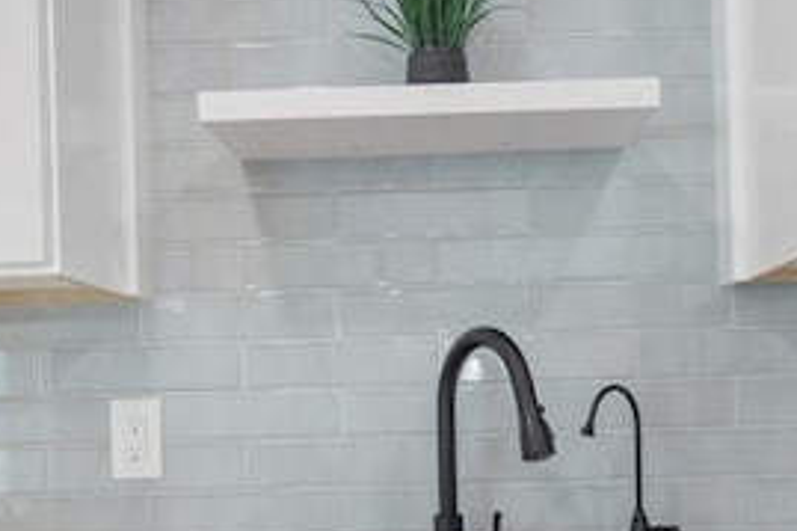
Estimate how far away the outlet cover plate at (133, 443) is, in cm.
166.6
